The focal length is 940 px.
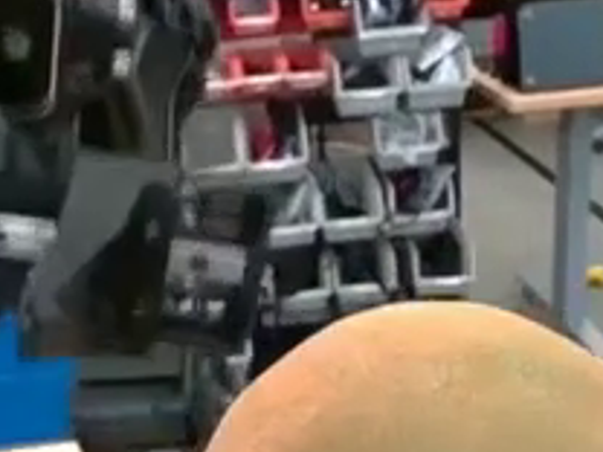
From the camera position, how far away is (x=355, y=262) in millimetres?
2231

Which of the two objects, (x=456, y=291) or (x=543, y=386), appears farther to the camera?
(x=456, y=291)

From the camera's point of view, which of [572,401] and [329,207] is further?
[329,207]

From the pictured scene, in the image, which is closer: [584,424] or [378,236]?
[584,424]

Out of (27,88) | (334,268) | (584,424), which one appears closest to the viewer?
(584,424)

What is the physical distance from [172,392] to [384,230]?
1.68 metres

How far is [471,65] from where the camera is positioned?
2215 mm

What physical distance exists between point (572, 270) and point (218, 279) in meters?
2.47

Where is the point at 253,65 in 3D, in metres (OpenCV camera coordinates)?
(-0.108, -0.357, 2.159)

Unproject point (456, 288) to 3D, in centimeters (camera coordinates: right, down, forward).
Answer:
(37.2, 15.3, 224.7)

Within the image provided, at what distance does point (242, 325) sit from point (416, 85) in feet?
6.12

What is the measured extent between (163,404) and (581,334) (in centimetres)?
233.6

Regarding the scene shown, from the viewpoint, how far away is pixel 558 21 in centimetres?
206.2

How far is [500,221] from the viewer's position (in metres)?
3.50

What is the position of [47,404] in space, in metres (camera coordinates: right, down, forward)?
(-0.598, 0.421, 2.170)

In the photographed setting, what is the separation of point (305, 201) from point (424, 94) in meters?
0.36

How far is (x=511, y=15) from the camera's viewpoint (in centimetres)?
210.1

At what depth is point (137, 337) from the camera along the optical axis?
27.8 cm

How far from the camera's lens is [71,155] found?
0.984 ft

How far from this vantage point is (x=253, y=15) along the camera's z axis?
2.12m

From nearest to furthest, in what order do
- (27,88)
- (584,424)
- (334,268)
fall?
(584,424)
(27,88)
(334,268)

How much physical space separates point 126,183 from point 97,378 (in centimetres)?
30.3

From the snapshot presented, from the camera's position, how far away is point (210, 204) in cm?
30.2
